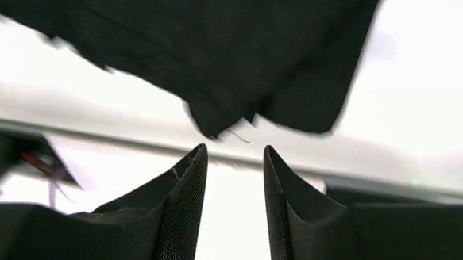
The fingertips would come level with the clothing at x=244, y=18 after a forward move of 6 inches.
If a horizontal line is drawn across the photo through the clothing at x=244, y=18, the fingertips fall below it.
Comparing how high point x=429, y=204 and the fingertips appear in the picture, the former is lower.
